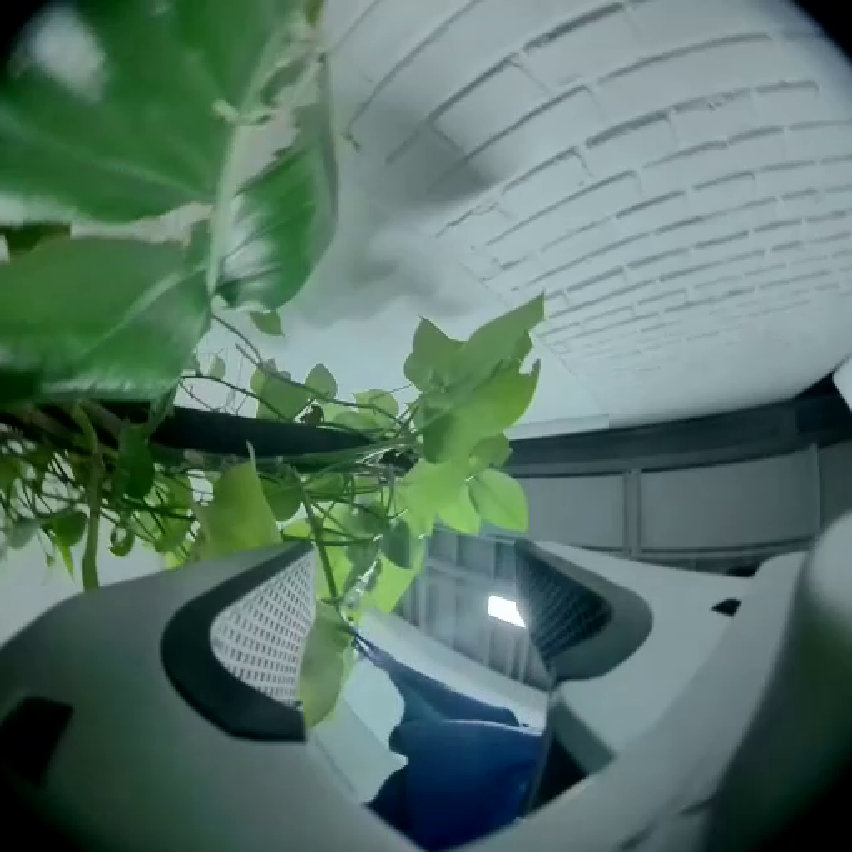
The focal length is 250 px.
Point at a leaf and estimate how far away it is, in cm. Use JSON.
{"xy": [498, 498], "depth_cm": 55.4}
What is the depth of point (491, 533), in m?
2.213
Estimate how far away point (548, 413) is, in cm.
139.3
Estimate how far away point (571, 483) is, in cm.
173.7
